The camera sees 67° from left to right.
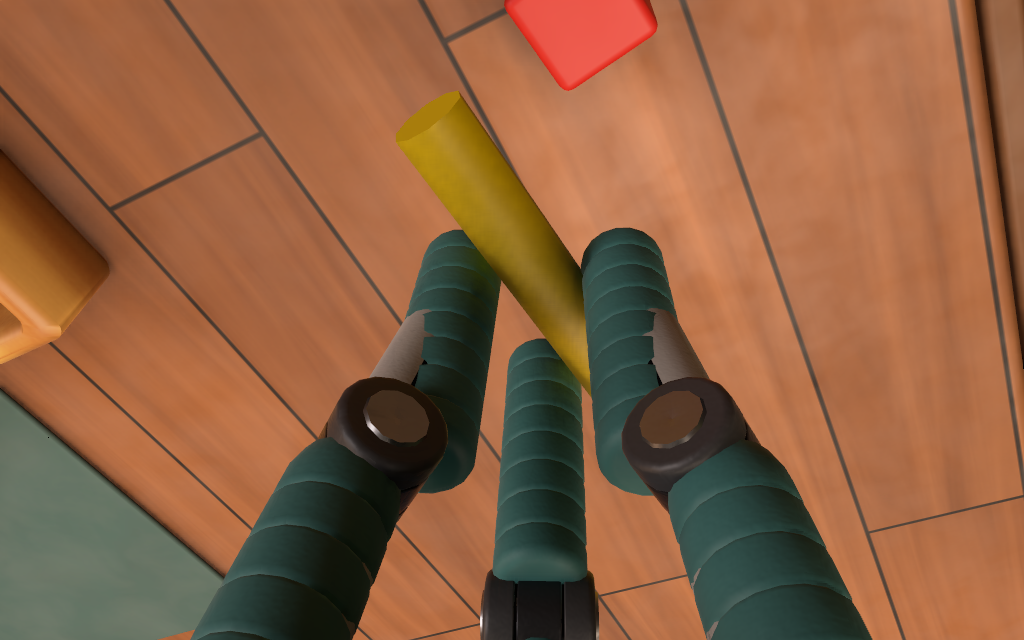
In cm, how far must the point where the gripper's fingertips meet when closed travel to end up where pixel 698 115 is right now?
22.1

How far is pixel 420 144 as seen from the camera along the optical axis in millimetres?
110

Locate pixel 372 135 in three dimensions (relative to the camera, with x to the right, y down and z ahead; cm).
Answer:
(-6.0, -7.9, 33.2)

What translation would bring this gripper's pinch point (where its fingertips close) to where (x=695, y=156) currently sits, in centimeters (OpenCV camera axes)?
(7.4, -7.3, 20.1)

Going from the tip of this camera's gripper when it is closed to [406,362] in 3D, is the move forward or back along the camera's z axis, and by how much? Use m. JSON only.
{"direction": "back", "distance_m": 0.028}

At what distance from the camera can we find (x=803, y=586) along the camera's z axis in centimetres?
6.8

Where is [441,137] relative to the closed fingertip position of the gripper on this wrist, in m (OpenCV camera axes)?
(-0.015, -0.029, -0.020)

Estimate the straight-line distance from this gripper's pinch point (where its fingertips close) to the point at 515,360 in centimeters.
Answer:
1.4

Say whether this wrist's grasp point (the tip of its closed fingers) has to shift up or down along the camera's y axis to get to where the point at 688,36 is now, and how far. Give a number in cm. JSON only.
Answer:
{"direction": "up", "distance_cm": 11.3}

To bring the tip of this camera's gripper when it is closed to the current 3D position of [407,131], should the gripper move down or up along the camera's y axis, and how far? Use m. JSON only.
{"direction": "up", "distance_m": 0.030}

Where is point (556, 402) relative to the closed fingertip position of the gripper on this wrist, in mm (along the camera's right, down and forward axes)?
(3, 11, 1)

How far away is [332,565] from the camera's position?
0.074 meters

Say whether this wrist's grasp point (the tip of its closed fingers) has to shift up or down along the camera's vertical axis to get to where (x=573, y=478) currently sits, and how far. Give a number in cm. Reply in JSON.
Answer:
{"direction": "down", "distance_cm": 2.2}

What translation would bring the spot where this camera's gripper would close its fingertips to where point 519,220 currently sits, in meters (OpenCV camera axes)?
(-0.004, -0.018, -0.011)

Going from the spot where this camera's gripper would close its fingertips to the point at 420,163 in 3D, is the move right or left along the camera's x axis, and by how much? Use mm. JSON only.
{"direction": "left", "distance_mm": 18}

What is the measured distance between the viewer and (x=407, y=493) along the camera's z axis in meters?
0.090

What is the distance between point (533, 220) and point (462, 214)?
0.011 meters

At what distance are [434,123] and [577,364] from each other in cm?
4.9

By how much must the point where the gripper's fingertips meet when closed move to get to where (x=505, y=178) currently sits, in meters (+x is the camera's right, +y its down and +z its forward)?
(-0.006, -0.024, -0.014)
